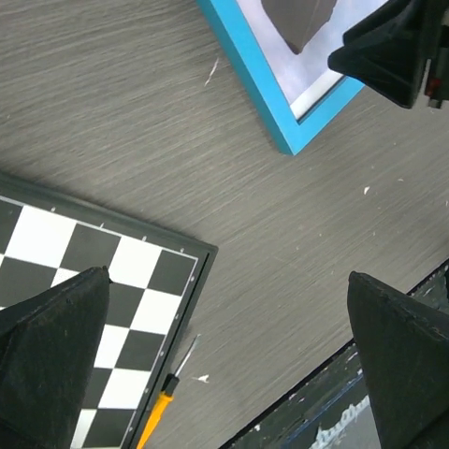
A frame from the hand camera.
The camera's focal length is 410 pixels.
Approach-axis distance from fingertips to the screwdriver at (171, 381), please. Give it in centimetres. Reply in plain English.
The screwdriver at (171, 381): 5 centimeters.

Tell me which way, left or right, the TCP should go for the screwdriver at (171, 381). Reply in plain English.
I'm going with left.

